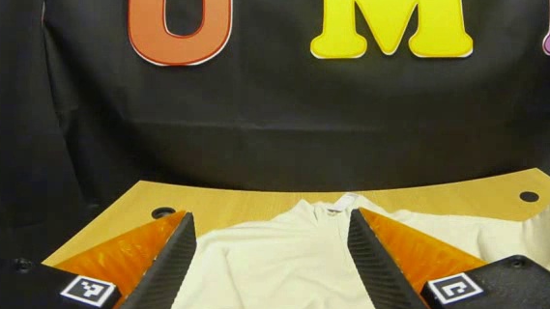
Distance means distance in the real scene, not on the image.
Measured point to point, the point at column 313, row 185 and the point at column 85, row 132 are 64.1 cm apart.
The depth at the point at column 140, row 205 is 65.6 cm.
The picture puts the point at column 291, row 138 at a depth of 66.2 cm.
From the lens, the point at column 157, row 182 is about 76.6 cm away.
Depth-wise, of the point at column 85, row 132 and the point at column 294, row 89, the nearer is the point at column 294, row 89.
